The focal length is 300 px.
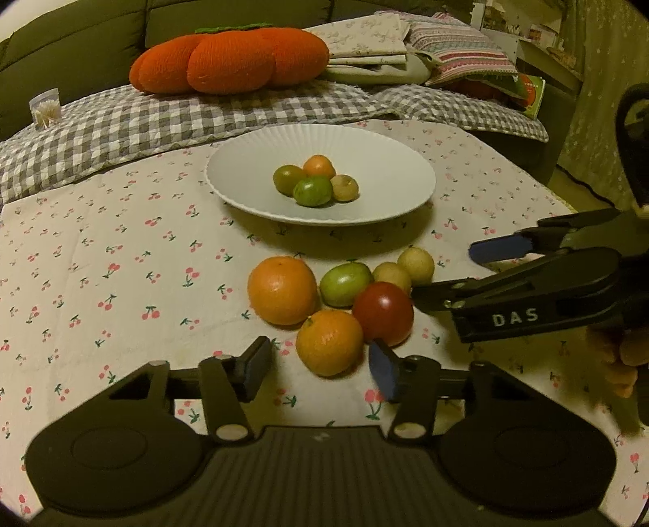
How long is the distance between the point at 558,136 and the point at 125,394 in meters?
1.20

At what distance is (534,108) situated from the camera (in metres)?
0.64

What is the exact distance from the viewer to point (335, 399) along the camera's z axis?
149mm

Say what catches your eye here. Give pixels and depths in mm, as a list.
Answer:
- orange pumpkin-shaped cushion (231, 61): 332 mm
- striped cushion (458, 57): 540 mm
- grey checked blanket (162, 118): 345 mm
- cherry-print cloth (122, 264): 211 mm

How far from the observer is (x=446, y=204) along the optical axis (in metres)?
0.29

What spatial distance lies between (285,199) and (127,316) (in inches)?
6.60

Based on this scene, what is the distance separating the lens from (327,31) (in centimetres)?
60.6

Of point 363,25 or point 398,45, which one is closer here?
point 398,45

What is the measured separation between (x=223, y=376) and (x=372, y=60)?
69.5cm

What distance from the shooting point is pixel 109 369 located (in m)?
0.15

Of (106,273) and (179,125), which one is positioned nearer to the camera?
(106,273)

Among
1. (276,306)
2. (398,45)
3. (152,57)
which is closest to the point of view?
(276,306)

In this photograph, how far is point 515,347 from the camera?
17.4 centimetres

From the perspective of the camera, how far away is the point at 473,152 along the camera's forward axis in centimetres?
41.5

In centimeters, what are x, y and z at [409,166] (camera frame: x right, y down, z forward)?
(9.0, -10.7, 28.3)

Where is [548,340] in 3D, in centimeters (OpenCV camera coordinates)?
(17.2, 5.2, 17.6)

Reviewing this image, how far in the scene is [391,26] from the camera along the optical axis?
1.802 ft

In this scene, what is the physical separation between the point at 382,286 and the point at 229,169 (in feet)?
0.60
